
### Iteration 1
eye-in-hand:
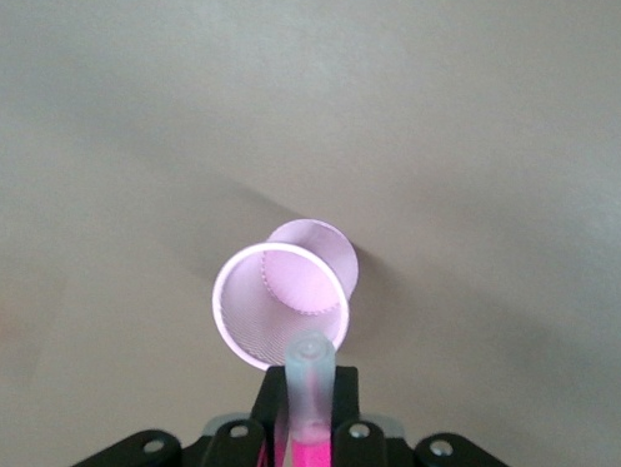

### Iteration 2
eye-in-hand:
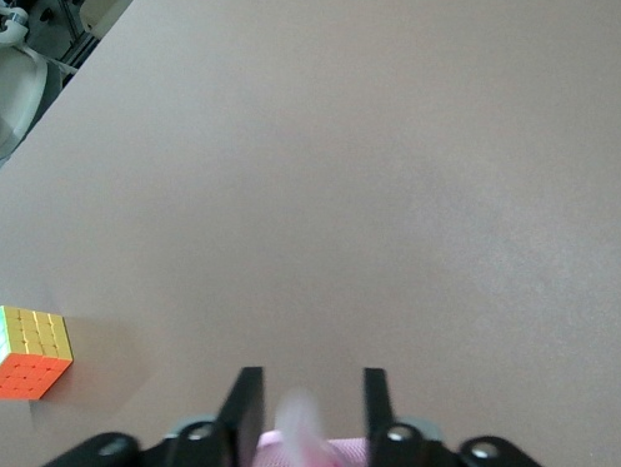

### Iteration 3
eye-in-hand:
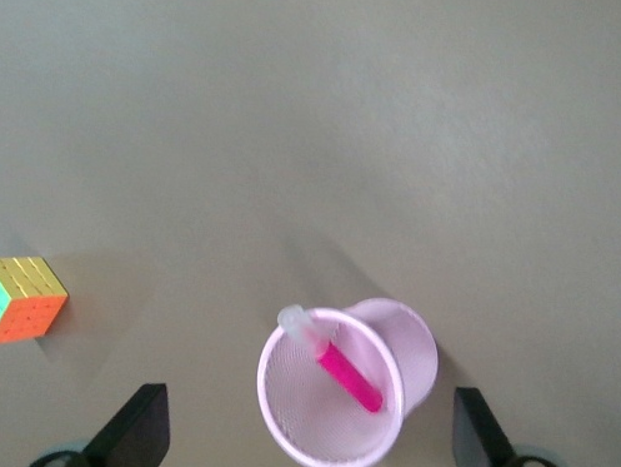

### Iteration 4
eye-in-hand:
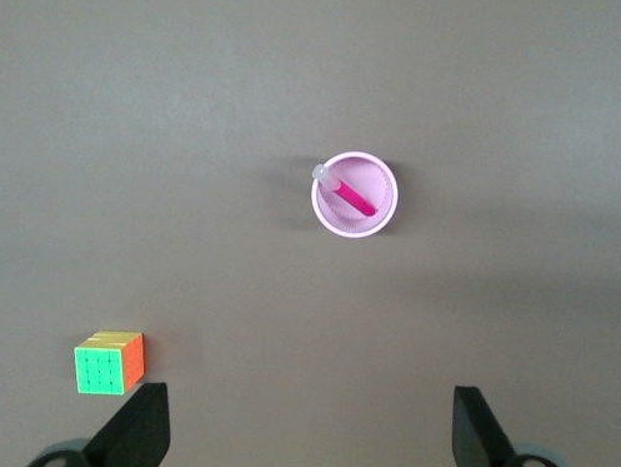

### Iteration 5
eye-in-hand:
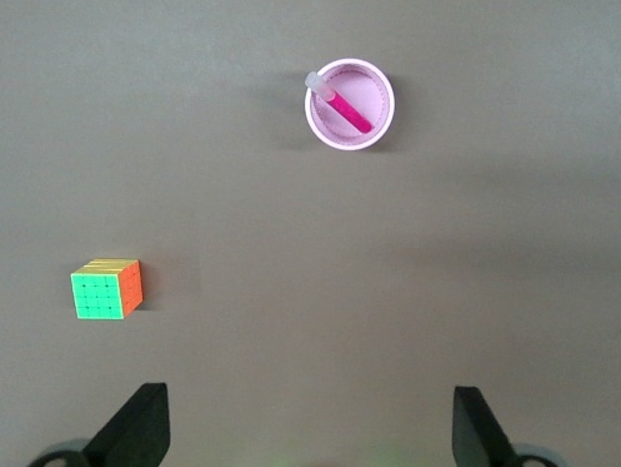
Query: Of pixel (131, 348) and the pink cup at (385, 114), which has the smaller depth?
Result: The pink cup at (385, 114)
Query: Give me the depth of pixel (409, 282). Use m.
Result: ~0.627 meters
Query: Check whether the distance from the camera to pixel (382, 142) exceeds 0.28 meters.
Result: Yes
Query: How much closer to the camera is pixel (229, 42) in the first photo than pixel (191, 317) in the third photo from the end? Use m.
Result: 0.059 meters
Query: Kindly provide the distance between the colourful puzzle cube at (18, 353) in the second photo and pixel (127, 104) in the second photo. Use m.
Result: ~0.291 meters
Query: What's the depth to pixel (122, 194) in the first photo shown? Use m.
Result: ~0.423 meters
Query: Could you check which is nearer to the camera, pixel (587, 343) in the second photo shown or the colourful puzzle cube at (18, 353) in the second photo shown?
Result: Pixel (587, 343) in the second photo shown
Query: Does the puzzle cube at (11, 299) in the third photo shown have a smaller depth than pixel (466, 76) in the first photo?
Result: No
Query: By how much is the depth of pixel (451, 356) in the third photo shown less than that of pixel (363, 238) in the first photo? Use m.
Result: 0.062 meters
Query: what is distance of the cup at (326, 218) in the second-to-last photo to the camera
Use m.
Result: ~0.527 meters
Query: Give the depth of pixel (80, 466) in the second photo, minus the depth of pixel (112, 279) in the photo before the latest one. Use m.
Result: -0.543 meters
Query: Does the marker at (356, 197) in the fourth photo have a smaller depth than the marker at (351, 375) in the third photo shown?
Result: No
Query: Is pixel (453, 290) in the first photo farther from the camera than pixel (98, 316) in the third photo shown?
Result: No
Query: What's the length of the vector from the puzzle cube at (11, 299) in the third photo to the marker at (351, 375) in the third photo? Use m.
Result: ~0.340 meters
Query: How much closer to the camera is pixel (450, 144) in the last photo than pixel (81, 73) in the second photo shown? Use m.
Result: 0.095 meters
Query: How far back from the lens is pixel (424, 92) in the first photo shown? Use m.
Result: ~0.353 meters
